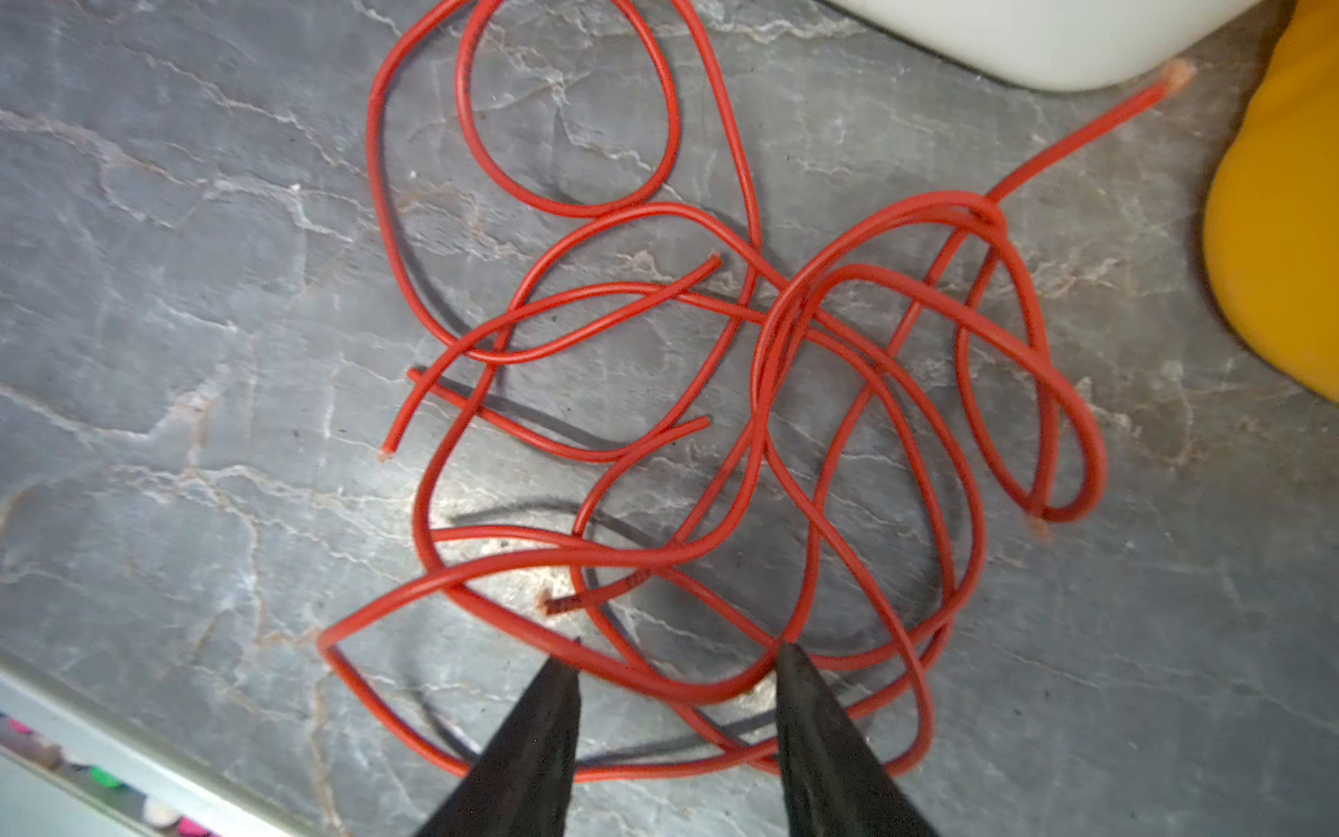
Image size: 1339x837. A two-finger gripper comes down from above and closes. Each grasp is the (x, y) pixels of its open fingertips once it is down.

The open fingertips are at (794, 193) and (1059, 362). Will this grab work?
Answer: No

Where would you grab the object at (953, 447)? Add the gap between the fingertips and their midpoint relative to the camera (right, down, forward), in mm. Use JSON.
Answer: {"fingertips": [[870, 430], [981, 126]], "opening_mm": 80, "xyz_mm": [65, -30, 123]}

